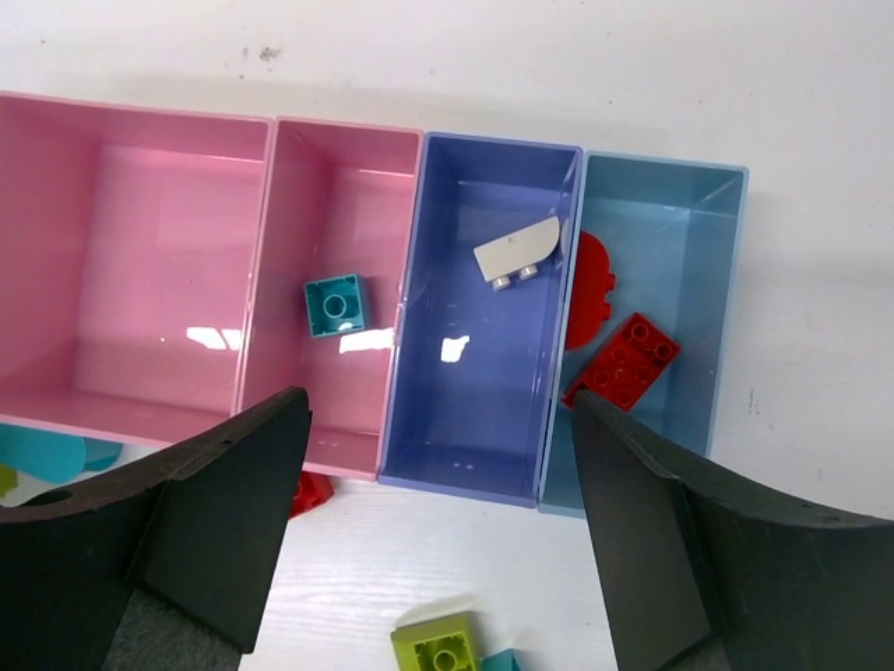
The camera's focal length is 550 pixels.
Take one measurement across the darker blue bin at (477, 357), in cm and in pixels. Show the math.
Real span ~ 16.6 cm
Opposite edges: (457, 494), (506, 141)
Apparent span = sqrt((506 - 457)**2 + (494 - 141)**2) = 356 px
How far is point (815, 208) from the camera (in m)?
0.309
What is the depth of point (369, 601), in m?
0.329
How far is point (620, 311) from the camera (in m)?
0.315
